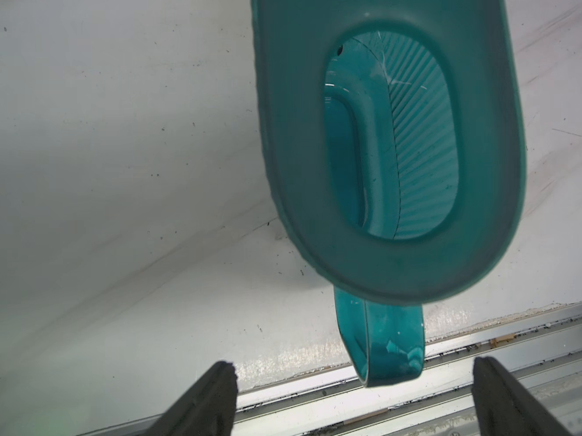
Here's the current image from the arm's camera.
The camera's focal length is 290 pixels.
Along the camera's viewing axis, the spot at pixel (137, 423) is 255 mm out.
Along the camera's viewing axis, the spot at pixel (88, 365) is 252 mm out.
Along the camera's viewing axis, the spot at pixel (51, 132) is 259 mm out.
